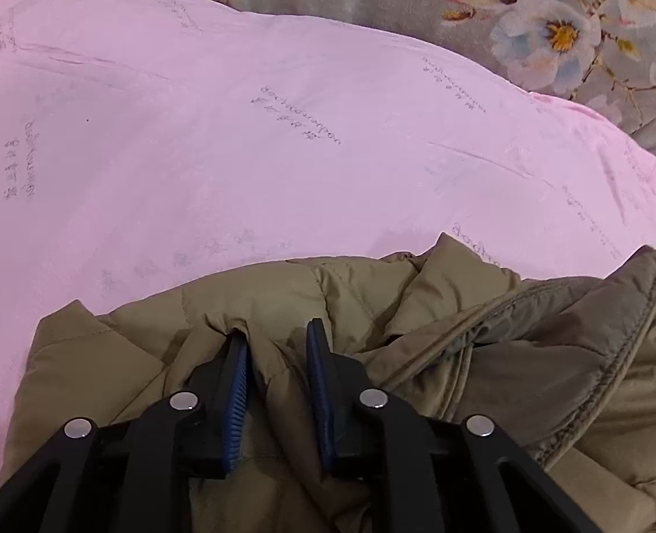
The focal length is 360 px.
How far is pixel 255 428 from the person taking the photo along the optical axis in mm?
105

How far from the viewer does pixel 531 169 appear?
33.5 cm

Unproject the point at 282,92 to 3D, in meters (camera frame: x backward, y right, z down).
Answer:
(-0.296, -0.038, -0.160)

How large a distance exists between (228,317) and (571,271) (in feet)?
0.935

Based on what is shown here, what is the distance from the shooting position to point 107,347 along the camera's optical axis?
0.107 m

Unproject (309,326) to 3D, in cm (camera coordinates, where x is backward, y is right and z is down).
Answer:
(-12.0, -0.6, 2.1)

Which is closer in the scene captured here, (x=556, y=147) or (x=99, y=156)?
(x=99, y=156)

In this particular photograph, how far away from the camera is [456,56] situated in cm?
45.3

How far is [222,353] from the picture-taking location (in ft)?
0.379

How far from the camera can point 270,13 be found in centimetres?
43.3

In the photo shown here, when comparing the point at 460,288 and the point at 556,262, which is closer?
the point at 460,288

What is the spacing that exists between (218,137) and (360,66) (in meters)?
0.220

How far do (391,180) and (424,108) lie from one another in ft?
0.464

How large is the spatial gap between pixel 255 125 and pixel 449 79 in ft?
0.945

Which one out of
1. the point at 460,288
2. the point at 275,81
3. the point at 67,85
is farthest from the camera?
the point at 275,81

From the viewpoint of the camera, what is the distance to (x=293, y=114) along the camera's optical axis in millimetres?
278

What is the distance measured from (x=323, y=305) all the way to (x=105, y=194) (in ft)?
0.467

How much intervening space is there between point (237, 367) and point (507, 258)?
0.723 feet

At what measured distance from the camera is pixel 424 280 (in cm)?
15.4

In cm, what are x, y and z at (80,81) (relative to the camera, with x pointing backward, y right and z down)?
(-21.7, -20.8, -15.9)

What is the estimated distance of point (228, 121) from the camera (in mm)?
248

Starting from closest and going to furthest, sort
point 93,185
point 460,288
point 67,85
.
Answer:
point 460,288, point 93,185, point 67,85

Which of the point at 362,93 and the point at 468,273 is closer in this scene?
the point at 468,273
